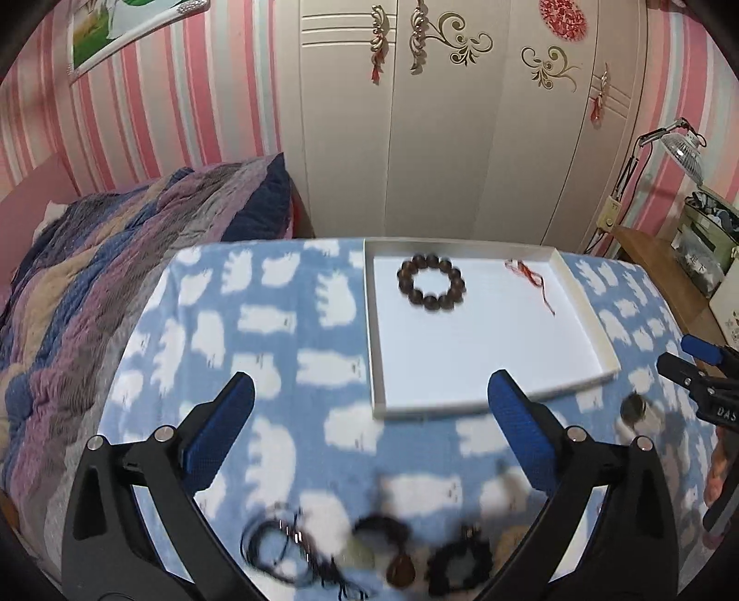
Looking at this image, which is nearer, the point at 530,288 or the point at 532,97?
the point at 530,288

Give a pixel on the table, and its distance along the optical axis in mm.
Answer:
(287,333), 321 mm

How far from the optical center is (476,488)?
0.696ft

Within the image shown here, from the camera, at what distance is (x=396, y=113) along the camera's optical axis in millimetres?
857

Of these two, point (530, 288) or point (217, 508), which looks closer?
point (217, 508)

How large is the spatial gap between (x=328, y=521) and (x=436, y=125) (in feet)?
3.631

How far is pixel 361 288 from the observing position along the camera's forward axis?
1.233ft

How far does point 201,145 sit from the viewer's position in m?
1.383

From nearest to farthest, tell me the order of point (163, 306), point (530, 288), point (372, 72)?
1. point (163, 306)
2. point (530, 288)
3. point (372, 72)

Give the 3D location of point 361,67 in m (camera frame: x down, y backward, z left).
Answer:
(-0.758, -0.727, 0.026)

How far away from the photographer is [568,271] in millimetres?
379

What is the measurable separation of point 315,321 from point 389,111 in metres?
0.862

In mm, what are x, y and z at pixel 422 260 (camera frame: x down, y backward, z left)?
(-48, -395, -75)

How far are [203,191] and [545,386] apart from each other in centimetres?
130.9

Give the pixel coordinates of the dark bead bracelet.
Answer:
[432, 282]

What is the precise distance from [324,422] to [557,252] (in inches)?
17.31

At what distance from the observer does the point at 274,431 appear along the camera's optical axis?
0.803 feet

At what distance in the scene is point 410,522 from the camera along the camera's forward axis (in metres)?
0.192

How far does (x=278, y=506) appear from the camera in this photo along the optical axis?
19.5cm
